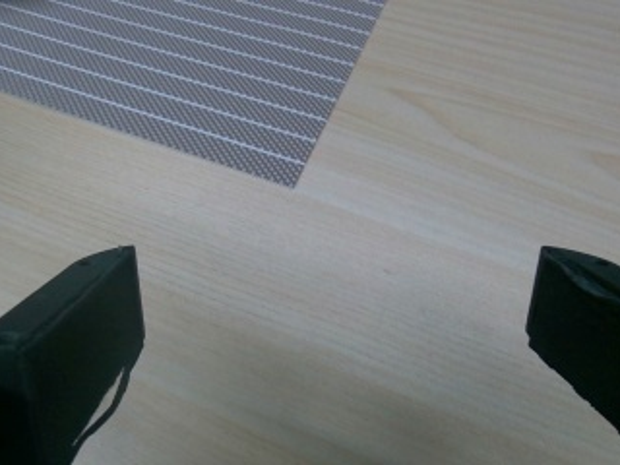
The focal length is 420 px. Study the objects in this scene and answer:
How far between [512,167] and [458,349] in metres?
0.082

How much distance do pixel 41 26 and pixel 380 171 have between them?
0.597ft

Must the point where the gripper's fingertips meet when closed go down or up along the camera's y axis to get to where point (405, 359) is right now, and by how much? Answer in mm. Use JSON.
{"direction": "down", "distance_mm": 31}

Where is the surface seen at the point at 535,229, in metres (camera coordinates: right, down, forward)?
(0.084, -0.001, 0.159)

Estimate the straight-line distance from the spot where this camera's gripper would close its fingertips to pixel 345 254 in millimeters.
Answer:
37

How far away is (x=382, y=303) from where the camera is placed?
14.1 cm

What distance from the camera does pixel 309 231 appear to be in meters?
0.153

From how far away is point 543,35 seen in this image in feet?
0.713

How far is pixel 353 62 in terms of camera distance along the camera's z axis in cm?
19.9

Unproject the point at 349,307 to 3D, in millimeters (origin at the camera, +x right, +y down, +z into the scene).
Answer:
(13, 25, 140)

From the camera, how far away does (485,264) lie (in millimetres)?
150

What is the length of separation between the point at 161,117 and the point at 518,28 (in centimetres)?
18.5

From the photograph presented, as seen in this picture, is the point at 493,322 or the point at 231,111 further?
the point at 231,111

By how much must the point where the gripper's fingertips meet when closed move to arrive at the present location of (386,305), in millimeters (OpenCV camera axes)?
(20, 16, 28)

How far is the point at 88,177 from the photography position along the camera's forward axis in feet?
0.524

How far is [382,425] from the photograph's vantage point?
12.3cm

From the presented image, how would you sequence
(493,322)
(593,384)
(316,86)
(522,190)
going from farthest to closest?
(316,86) → (522,190) → (493,322) → (593,384)

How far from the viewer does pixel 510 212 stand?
16.2cm

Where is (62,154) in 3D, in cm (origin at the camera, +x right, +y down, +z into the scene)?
(-9.9, -3.1, 16.5)

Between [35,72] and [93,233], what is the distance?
0.095 m

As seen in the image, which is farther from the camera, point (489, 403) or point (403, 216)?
point (403, 216)

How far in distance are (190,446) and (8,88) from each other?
172mm

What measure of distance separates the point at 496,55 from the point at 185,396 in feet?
0.671

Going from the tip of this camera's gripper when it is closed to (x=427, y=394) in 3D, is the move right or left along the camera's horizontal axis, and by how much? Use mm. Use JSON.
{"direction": "right", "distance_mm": 30}

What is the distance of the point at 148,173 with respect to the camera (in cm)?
16.2

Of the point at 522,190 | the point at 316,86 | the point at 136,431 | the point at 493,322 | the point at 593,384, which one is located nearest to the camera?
the point at 593,384

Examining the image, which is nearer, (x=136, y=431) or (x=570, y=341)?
(x=570, y=341)
